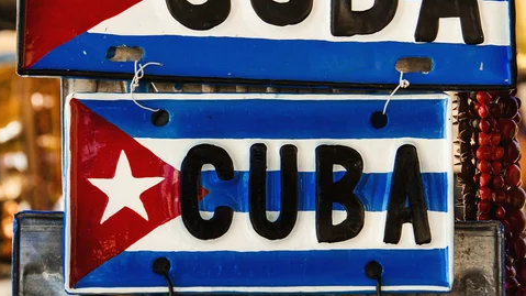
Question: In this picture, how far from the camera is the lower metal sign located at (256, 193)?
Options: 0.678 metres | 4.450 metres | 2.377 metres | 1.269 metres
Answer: 0.678 metres

